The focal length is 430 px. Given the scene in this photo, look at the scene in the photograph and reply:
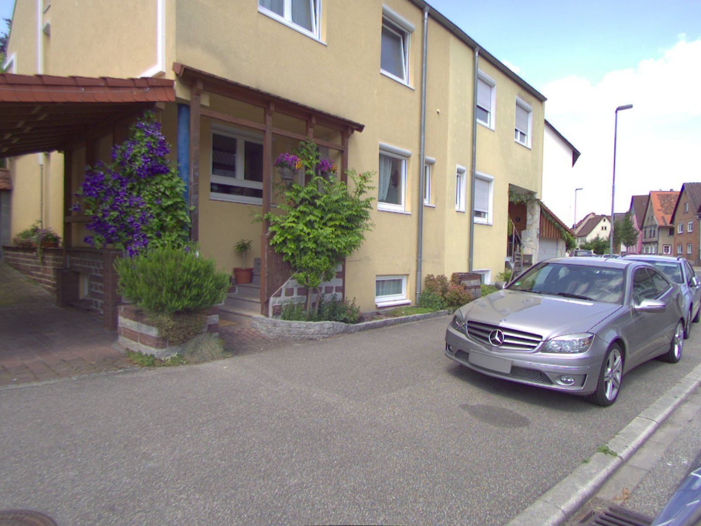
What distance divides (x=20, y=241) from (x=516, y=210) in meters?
15.8

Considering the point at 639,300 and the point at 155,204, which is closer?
the point at 639,300

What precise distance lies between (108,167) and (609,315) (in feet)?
19.8

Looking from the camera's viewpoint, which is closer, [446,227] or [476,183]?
[446,227]

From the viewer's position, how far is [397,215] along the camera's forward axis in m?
9.48

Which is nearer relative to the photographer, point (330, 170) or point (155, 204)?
point (155, 204)

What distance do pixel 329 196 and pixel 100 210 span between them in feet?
10.6

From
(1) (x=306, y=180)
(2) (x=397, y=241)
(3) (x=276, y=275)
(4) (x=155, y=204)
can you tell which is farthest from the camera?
(2) (x=397, y=241)

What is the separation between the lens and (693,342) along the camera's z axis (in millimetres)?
7368

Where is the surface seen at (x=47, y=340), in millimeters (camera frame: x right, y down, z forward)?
(-4020, 988, 5838)

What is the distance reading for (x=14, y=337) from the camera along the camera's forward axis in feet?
19.3

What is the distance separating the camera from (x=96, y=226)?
18.1ft

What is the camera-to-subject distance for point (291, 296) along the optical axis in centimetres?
709

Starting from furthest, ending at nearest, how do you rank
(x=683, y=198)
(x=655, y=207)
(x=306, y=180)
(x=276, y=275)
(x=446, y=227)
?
1. (x=655, y=207)
2. (x=683, y=198)
3. (x=446, y=227)
4. (x=306, y=180)
5. (x=276, y=275)

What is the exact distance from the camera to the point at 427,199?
416 inches

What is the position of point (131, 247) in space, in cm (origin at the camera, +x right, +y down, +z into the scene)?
(-263, -17, 526)

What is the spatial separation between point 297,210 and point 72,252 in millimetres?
4720

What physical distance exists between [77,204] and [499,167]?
11318mm

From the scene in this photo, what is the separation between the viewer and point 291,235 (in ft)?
22.1

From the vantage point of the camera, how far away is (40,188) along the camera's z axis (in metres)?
10.6

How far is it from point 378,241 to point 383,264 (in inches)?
19.0

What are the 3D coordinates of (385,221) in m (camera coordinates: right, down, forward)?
(0.75, -0.86, 9.22)

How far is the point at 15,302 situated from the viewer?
335 inches
